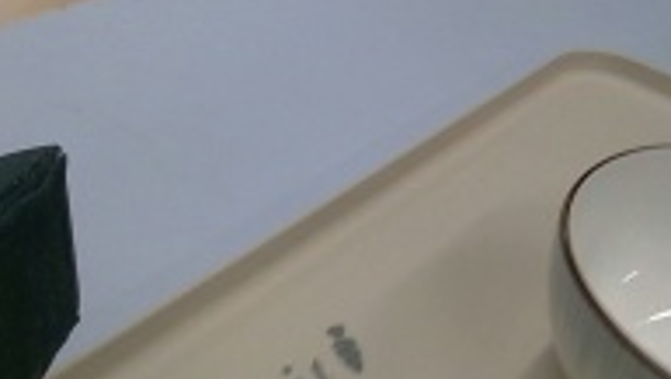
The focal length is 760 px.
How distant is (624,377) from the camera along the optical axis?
0.187m

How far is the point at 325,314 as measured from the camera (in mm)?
262

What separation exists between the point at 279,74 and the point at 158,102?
0.065 m

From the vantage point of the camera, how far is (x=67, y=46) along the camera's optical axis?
0.389 metres

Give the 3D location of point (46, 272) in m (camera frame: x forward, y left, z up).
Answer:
(0.084, 0.032, -0.009)

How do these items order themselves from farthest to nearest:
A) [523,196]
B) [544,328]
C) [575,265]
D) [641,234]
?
[523,196] → [544,328] → [641,234] → [575,265]

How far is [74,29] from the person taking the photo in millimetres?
405

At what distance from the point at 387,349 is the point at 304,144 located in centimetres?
11.8

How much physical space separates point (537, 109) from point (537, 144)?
31 millimetres

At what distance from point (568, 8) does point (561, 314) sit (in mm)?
327

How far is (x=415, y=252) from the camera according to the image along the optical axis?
29.0 centimetres

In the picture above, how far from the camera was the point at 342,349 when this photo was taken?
0.252 meters

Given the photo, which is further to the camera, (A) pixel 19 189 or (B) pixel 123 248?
(B) pixel 123 248

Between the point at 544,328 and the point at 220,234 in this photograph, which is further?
the point at 220,234

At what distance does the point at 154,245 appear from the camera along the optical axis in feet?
0.930

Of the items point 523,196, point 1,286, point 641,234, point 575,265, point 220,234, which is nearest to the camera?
point 1,286

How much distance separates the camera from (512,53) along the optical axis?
1.402ft

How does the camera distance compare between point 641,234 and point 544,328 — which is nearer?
point 641,234

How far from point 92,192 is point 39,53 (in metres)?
0.117

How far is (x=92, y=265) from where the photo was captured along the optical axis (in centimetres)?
27.2

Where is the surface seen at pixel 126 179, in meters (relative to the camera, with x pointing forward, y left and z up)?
(0.311, 0.086, 0.005)

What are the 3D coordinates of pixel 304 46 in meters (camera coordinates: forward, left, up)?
(0.413, 0.017, 0.079)

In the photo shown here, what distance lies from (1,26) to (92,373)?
9.79 inches
